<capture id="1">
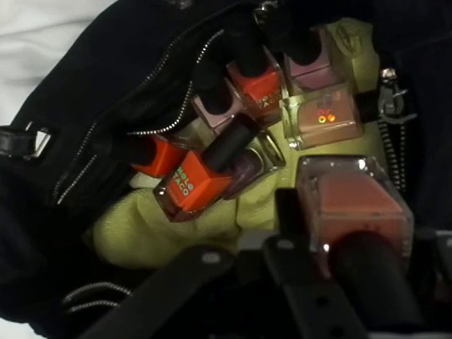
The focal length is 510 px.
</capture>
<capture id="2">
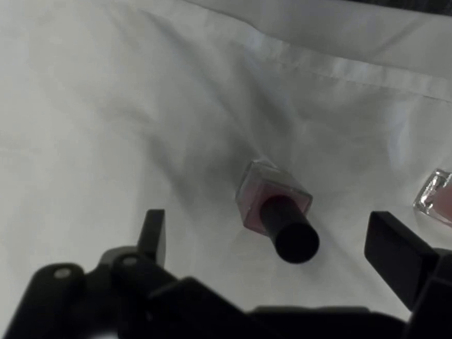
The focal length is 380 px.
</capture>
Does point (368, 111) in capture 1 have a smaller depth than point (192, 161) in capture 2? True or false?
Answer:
False.
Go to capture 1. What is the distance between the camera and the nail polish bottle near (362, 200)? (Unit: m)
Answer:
~0.138 m.
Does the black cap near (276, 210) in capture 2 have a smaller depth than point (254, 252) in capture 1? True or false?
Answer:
False.
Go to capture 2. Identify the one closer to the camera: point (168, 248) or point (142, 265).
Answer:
Point (142, 265).
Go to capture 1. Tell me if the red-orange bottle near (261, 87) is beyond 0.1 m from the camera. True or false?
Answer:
True.
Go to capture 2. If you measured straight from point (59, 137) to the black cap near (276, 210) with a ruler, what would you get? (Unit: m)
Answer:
~0.131 m.
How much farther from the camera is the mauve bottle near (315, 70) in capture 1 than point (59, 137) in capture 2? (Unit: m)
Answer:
0.057 m.
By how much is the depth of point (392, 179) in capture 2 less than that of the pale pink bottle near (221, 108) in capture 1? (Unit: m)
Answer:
0.056 m.
